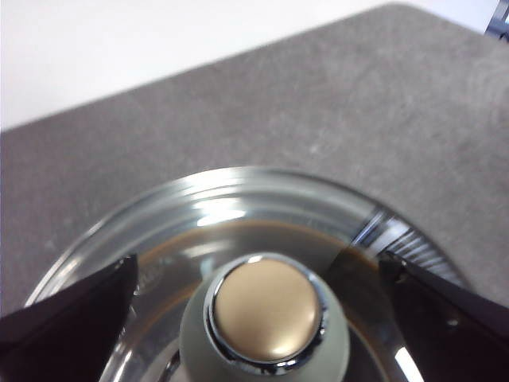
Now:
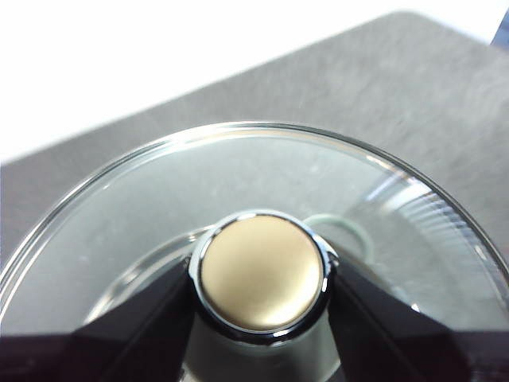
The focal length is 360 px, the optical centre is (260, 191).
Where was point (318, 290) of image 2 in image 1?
moved
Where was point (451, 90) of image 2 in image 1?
[451, 76]
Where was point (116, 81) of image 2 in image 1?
[95, 56]
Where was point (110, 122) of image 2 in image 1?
[88, 102]
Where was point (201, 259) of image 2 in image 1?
moved
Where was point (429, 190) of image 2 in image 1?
moved
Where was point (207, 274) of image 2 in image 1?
moved
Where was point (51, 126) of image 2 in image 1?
[20, 104]
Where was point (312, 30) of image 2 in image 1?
[305, 16]
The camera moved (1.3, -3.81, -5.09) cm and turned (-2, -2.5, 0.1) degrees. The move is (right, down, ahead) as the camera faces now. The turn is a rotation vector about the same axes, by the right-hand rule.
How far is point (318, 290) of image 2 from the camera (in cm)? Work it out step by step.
In image 1: it moved, so can't triangulate
Depth by eye ≈ 9.7 cm
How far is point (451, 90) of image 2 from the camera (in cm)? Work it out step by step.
In image 1: (451, 76)
Lens distortion: small
Corrected for the turn = (451, 76) rotated by (2, 2.5, -0.1) degrees = (474, 59)
Parallax in y = 59 - 90 = -31 px
Pixels from centre = 59 - 191 = -132 px
Depth = (focal length × move down - pixels from centre × move ahead) / parallax = (360 × (-3.81) - (-132) × (-5.09)) / (-31) = (-1371.6 - 671.88) / (-31) = -2043.48 / (-31) = 65.9 cm
